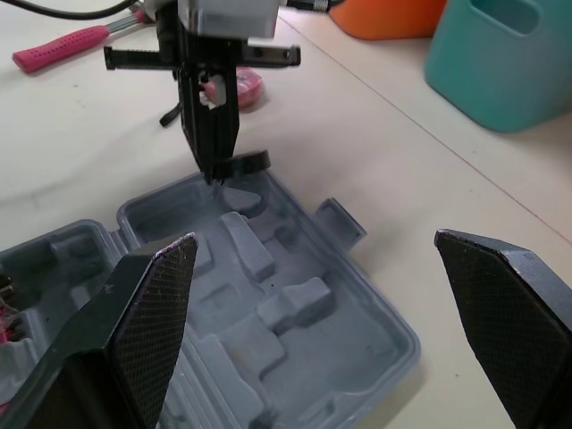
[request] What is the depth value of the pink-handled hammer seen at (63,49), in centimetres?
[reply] 36.9
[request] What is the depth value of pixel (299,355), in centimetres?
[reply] 21.4
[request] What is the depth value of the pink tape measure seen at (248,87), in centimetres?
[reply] 35.4
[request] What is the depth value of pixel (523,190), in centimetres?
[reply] 33.1
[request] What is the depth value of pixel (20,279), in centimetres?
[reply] 22.3
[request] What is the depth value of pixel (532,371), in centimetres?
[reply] 6.4
